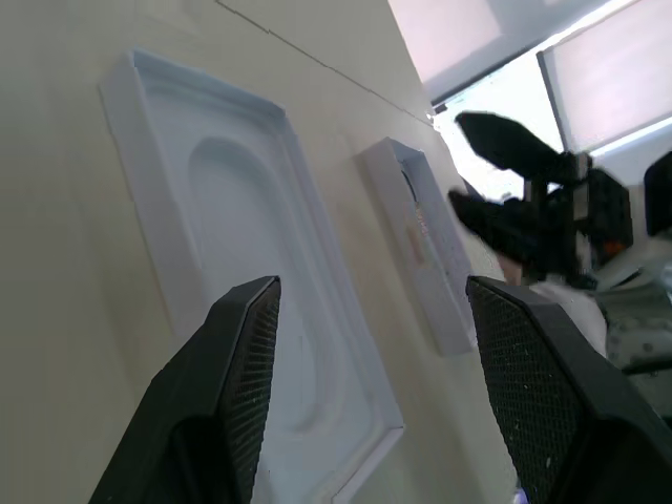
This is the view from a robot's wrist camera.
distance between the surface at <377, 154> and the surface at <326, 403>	23.7 cm
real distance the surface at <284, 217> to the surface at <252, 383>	15.4 cm
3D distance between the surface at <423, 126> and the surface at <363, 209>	35.5 cm
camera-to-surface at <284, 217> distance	22.2 cm
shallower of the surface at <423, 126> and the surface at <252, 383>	the surface at <252, 383>
